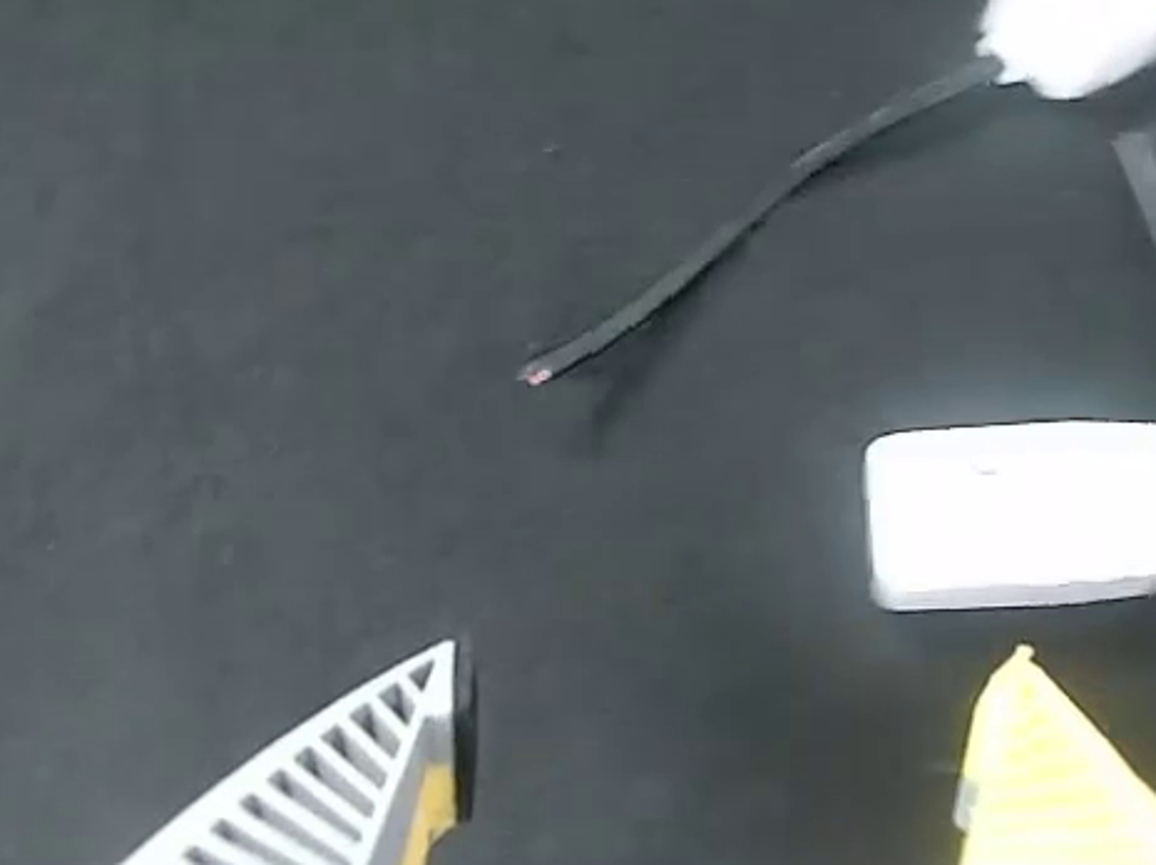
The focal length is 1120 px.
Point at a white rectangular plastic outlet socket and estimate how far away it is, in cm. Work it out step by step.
Location: (1025, 518)
Opposite edges: (1044, 422), (1055, 603)
Span in pixels = sqrt((1055 - 1044)^2 + (603 - 422)^2) = 181 px
Real span: about 3.0 cm
Distance = focal length * real span / span in pixels = 1120 * 3.0 / 181 = 18.6 cm
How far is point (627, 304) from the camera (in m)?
0.22
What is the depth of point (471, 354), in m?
0.22
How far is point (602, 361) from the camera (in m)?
0.22
